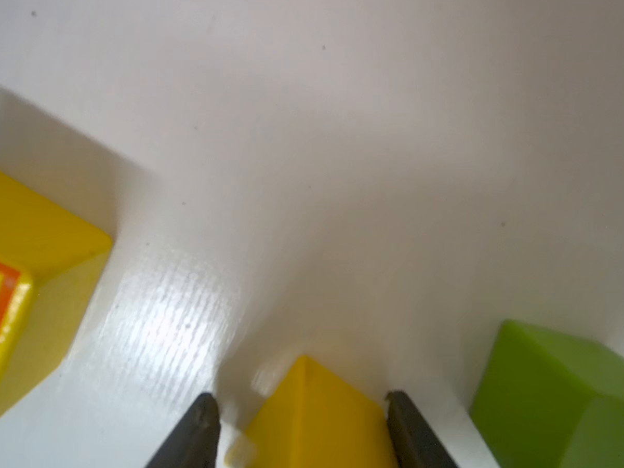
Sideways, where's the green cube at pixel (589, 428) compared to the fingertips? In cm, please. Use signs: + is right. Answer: +6.0
